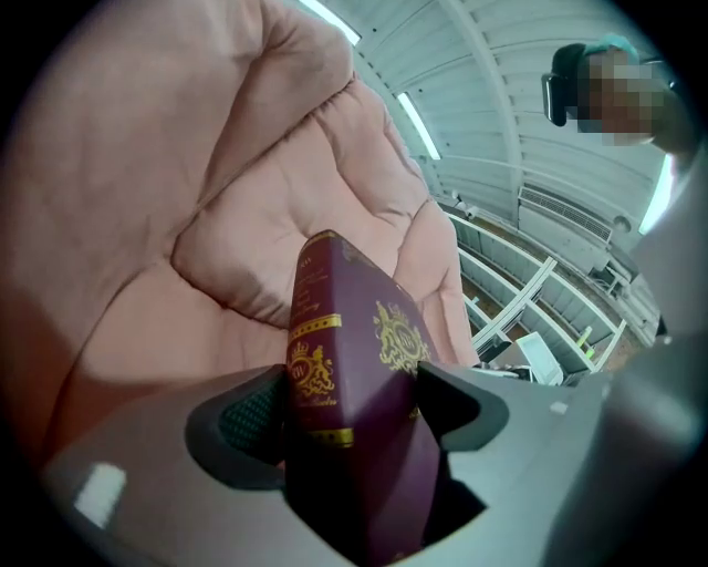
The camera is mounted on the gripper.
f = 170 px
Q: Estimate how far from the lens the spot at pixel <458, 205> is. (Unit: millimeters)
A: 2320 millimeters
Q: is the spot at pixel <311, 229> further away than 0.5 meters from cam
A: No
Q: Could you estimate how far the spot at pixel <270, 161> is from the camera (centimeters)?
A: 17.2 centimeters
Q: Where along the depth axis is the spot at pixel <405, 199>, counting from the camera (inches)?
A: 14.6 inches
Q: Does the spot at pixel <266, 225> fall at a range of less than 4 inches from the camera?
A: No
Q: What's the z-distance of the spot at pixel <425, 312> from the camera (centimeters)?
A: 33.2 centimeters
